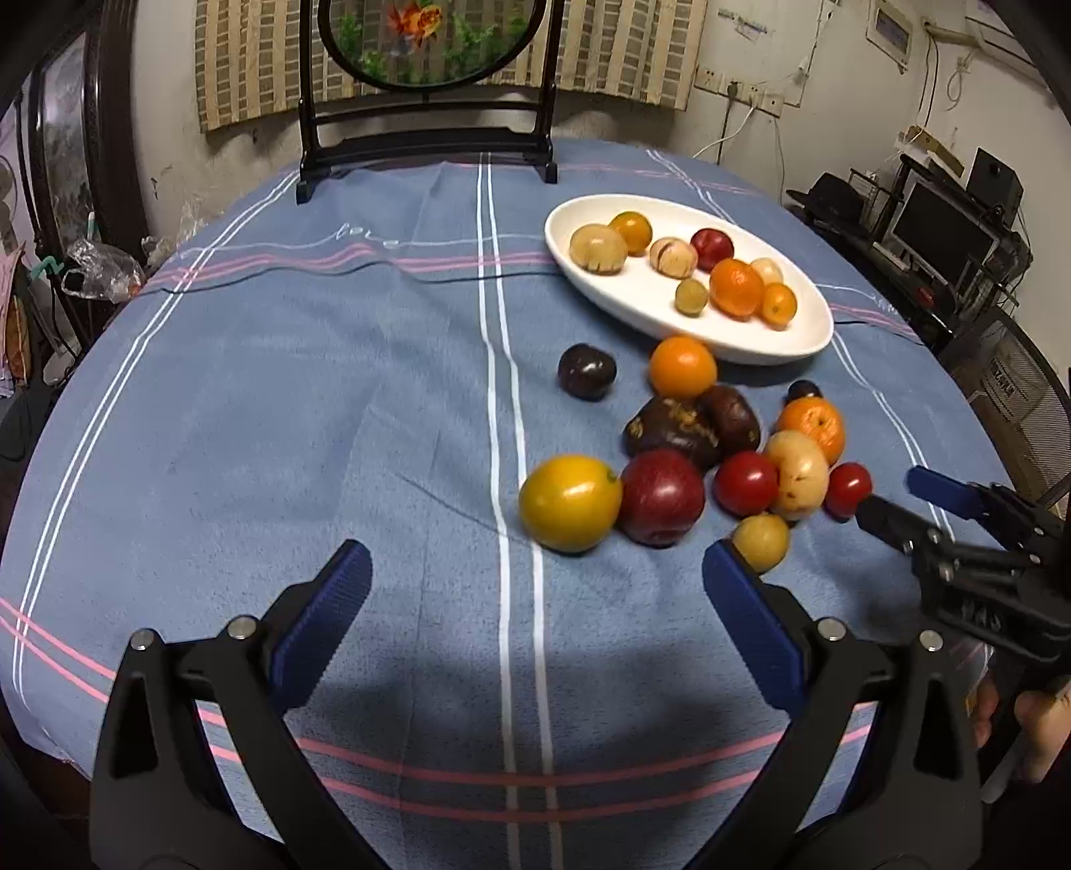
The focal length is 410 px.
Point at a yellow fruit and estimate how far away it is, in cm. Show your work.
Pixel: (569, 502)
Endpoints: (519, 490), (618, 515)
Span in the image = sqrt((618 - 519)^2 + (515 - 490)^2) = 102 px
True span: about 3.9 cm
Distance = focal length * true span / span in the image = 410 * 3.9 / 102 = 15.7 cm
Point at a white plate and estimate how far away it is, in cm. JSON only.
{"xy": [670, 328], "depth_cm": 22.6}
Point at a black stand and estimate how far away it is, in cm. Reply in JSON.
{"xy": [429, 154], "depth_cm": 50.7}
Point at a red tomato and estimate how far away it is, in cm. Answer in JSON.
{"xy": [851, 489], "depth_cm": 17.1}
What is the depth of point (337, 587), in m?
0.085
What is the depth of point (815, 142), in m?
0.939
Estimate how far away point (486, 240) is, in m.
0.335
